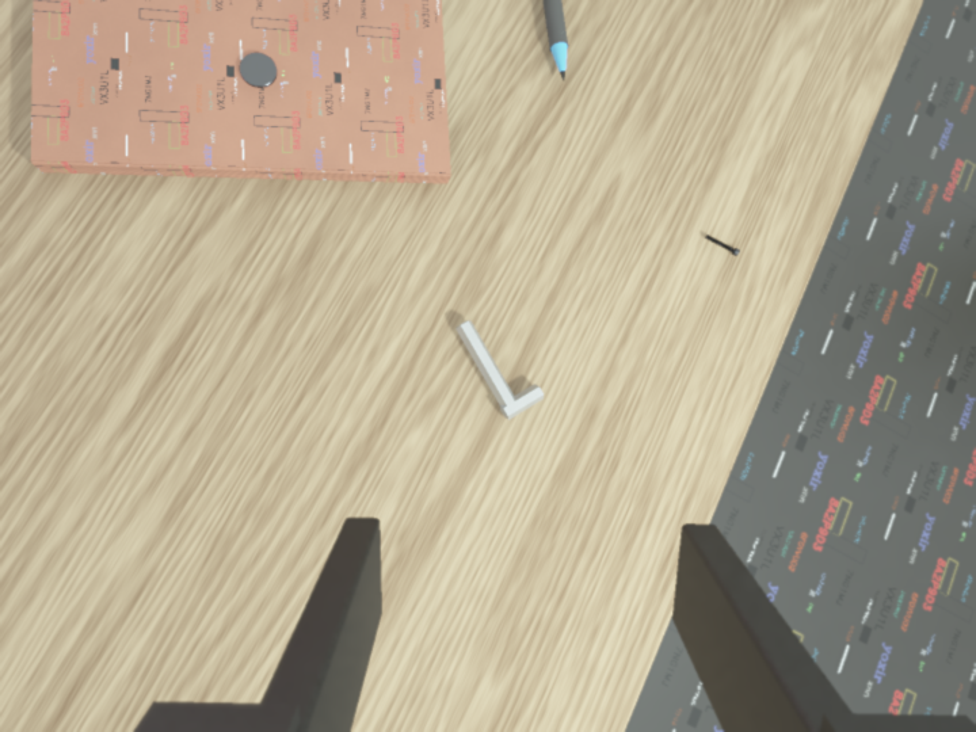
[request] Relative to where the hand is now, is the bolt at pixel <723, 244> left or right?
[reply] Pretty sure it's right.
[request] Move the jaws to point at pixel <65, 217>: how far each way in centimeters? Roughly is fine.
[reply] Translate 21 centimetres to the left and 7 centimetres up.
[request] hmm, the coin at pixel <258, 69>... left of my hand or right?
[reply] I'm going with left.
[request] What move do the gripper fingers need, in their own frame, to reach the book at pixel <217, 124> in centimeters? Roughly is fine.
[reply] Move the gripper 14 centimetres to the left, 11 centimetres up and 22 centimetres forward.
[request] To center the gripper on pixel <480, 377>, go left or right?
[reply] left
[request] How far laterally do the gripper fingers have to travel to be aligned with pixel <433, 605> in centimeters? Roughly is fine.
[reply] That's 4 centimetres to the left.
